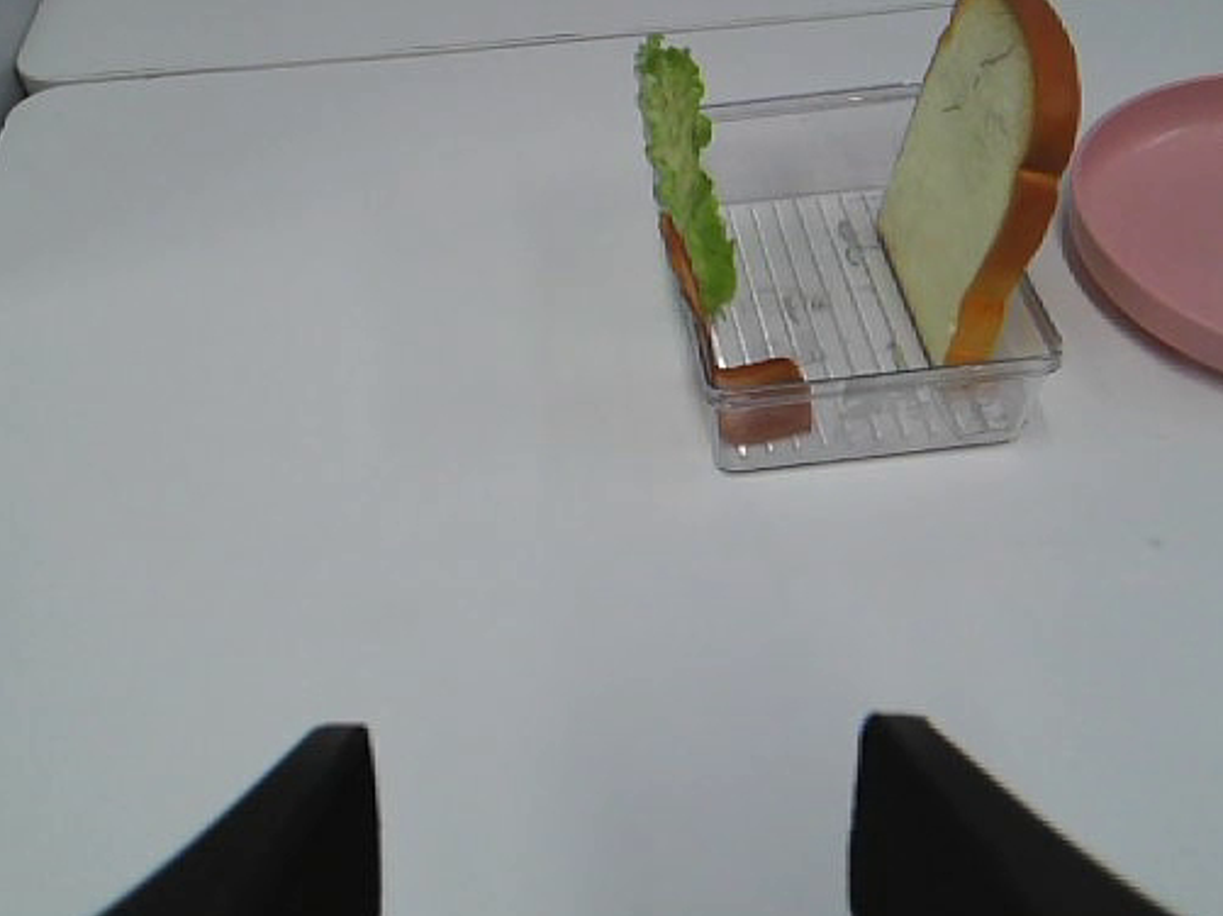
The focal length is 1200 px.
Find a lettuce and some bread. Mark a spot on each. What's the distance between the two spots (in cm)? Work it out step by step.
Lettuce: pixel (671, 91), depth: about 50.5 cm
Bread: pixel (968, 205), depth: about 46.4 cm
Offset in the image plane: about 12.6 cm
Depth offset = 50.5 - 46.4 = 4.1 cm
Distance = sqrt(offset in the image plane^2 + depth offset^2) = sqrt(12.6^2 + 4.1^2) = 13.3 cm
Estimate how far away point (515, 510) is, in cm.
46.7
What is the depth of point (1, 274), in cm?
57.6
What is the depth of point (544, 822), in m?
0.382
